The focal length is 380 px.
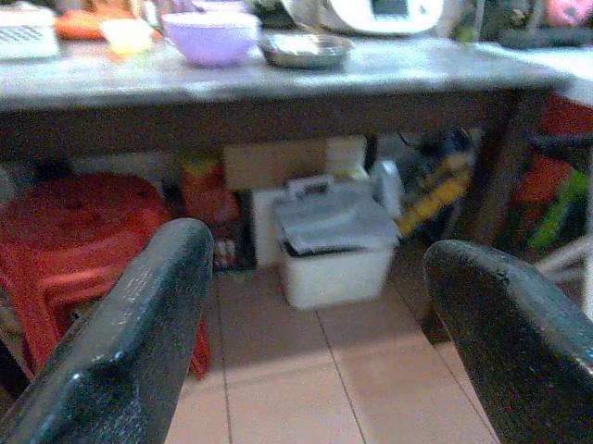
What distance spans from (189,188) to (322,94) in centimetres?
68.4

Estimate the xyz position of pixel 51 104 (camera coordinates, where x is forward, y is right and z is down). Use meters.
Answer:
(0.436, -0.289, -0.136)

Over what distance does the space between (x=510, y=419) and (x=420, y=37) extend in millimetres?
957

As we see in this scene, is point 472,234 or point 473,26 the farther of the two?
point 473,26

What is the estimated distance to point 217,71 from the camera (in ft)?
1.781

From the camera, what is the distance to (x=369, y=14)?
0.843 meters

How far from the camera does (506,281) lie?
0.073 meters

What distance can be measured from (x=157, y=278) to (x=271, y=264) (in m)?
1.196

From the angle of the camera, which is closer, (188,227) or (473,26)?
(188,227)

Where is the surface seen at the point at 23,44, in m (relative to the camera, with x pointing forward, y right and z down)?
(0.559, -0.411, -0.262)

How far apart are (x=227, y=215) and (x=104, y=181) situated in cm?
39.8

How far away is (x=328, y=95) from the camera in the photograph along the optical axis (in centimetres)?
52.3

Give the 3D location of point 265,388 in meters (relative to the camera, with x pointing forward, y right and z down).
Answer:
(0.901, -0.083, 0.403)

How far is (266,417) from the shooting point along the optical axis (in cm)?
84.7

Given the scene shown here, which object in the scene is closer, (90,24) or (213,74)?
(213,74)

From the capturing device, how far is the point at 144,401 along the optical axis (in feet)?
0.203

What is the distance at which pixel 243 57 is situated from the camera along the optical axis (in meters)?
0.556

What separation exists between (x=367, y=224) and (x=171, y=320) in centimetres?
97.7

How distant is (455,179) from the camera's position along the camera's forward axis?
1.004 metres

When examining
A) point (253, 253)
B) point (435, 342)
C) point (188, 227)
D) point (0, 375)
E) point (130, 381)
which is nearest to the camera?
point (130, 381)

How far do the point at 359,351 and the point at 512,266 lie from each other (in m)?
0.980

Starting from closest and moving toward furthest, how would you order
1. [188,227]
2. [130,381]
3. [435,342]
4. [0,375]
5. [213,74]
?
[130,381], [188,227], [213,74], [0,375], [435,342]

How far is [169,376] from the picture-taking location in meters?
0.071
